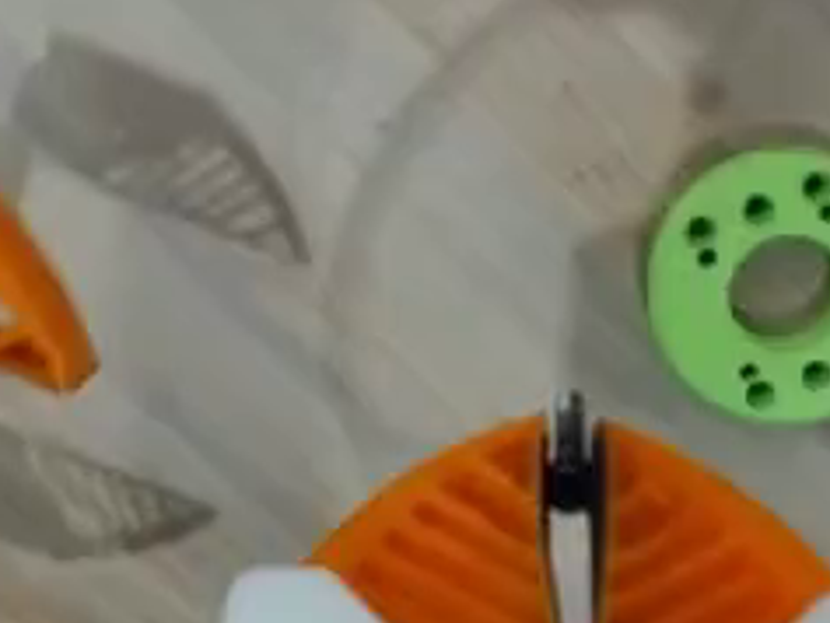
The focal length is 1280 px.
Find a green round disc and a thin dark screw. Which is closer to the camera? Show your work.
Green round disc: at (786, 281), depth ≈ 42.1 cm
Thin dark screw: at (565, 460), depth ≈ 19.0 cm
Comparison: 19.0 < 42.1
Closer: thin dark screw
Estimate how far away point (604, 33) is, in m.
0.403
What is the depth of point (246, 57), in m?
0.411
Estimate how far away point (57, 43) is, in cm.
41.3
